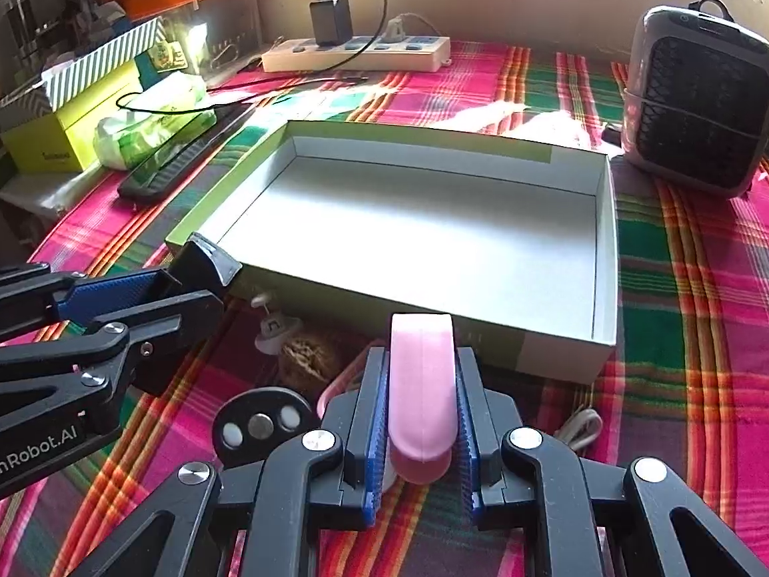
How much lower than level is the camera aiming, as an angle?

49°

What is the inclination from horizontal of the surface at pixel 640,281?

0°

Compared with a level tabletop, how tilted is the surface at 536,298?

2°

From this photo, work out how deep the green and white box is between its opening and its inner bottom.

0.035 m

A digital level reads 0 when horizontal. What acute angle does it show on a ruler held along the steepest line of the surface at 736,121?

81°

